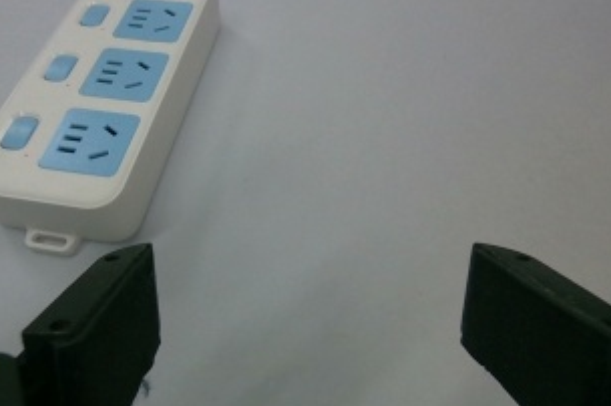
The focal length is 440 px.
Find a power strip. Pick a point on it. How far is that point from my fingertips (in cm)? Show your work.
Where the fingertips would meet: pixel (314, 268), depth ~ 11.4 cm
Power strip: pixel (63, 165), depth ~ 17.6 cm
Forward = object depth - fingertip depth = 17.6 - 11.4 = 6.2 cm
Right of the fingertips ~ -9.6 cm
Down from the fingertips ~ -3.7 cm
Straight-line distance = sqrt(forward**2 + right**2 + down**2) = sqrt(6.2**2 + (-9.6)**2 + (-3.7)**2) = 12.0 cm
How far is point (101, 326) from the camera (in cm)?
7.3
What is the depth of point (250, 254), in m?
0.20
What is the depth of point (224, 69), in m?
0.26
